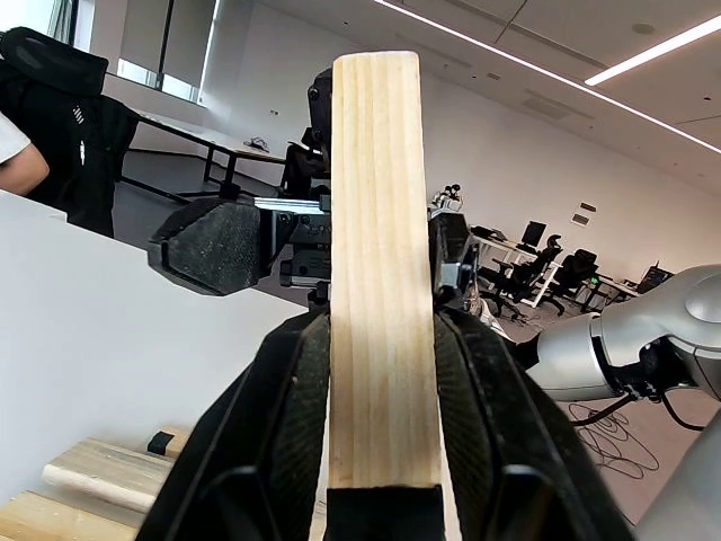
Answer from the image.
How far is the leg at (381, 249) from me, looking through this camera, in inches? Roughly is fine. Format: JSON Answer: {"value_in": 4}
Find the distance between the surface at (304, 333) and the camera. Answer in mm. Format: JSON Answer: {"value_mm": 78}
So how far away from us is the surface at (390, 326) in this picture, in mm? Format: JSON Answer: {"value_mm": 93}
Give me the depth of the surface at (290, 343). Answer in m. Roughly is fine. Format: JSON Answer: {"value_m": 0.07}
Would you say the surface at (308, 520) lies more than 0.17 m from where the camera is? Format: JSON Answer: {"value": false}
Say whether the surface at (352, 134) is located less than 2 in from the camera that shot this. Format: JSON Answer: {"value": false}
